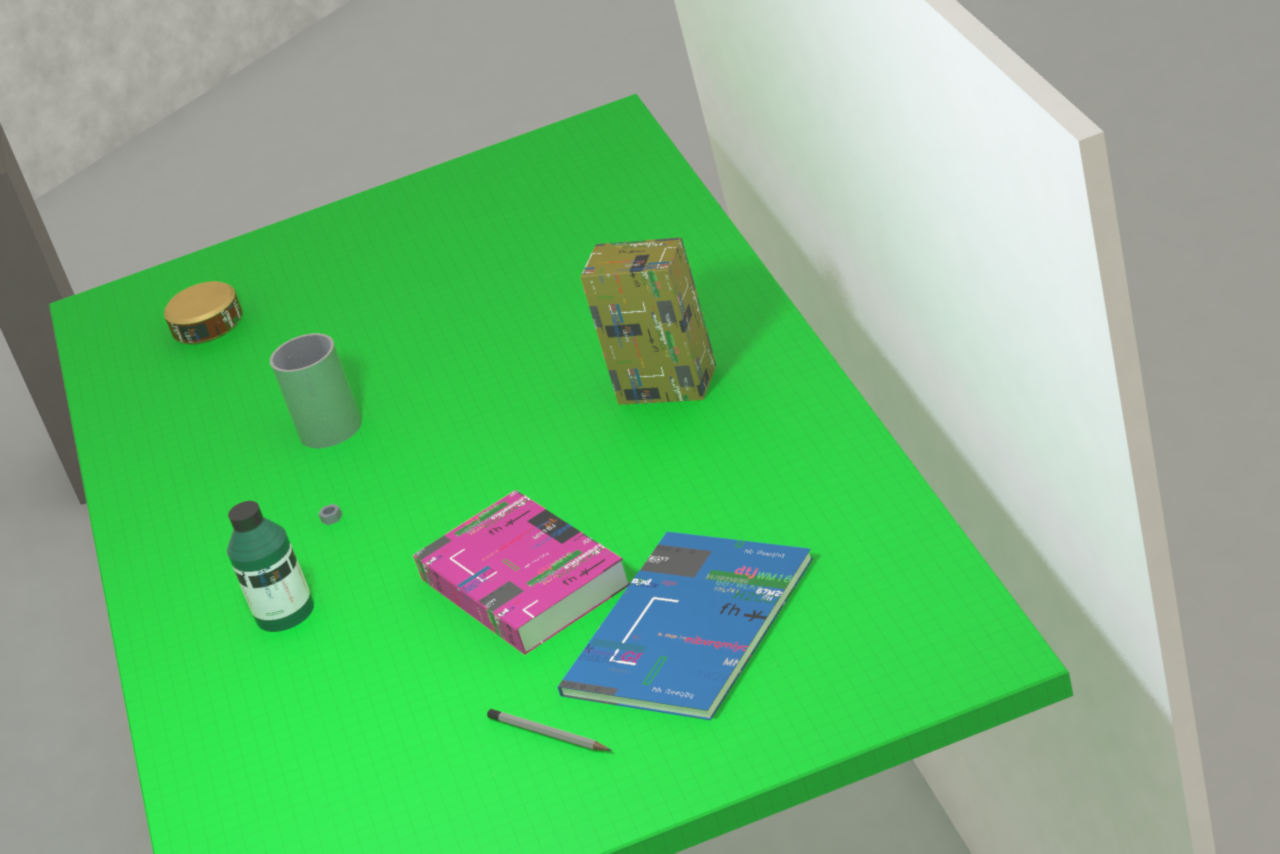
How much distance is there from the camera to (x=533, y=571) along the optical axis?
2.289 metres

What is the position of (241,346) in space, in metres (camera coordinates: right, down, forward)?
(-0.450, -0.091, 2.825)

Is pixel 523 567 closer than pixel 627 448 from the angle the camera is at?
Yes

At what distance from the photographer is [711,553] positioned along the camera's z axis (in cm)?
227.8

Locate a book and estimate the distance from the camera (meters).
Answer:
(521,571), 2.294 meters

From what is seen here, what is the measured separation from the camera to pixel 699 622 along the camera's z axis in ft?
7.220

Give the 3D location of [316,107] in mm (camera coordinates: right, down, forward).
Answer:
(-719, -710, 5562)

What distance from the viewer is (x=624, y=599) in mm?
2254

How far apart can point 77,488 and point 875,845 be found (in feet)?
5.845

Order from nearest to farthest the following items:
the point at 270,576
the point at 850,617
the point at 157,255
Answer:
the point at 850,617
the point at 270,576
the point at 157,255

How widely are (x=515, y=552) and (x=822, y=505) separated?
0.288 metres

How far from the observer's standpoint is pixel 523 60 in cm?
550.3

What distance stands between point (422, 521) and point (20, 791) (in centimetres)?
160.0

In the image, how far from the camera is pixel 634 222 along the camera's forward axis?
2841 mm

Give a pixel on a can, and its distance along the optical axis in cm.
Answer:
(203,313), 283.5 cm

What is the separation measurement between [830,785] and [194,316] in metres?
1.114

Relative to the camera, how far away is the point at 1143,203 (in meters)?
4.405

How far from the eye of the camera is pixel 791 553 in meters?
2.250

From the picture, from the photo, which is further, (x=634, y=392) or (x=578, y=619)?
(x=634, y=392)
